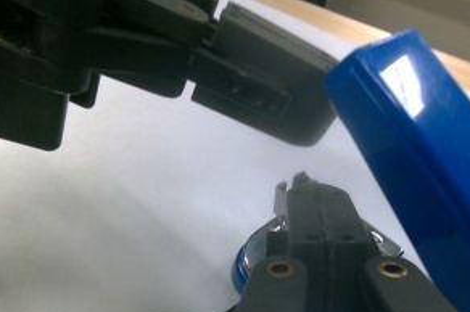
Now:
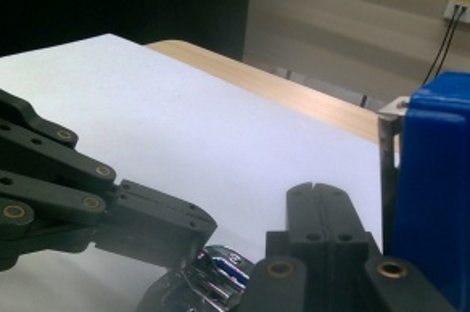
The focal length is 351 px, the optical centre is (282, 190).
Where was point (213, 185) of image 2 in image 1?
hidden
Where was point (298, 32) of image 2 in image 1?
out of view
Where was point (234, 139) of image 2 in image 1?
hidden
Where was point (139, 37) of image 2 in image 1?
out of view
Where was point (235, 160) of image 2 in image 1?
hidden
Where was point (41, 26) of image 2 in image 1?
out of view
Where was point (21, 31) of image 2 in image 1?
out of view
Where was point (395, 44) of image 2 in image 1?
out of view
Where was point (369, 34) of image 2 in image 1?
out of view
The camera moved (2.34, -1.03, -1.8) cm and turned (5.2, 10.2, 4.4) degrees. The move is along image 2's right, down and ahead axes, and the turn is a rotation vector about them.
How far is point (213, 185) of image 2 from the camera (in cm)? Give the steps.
Match in image 1: hidden, so can't triangulate
Depth ≈ 23.4 cm
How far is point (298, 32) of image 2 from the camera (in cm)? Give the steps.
Match in image 1: out of view, so can't triangulate
Depth ≈ 138.8 cm
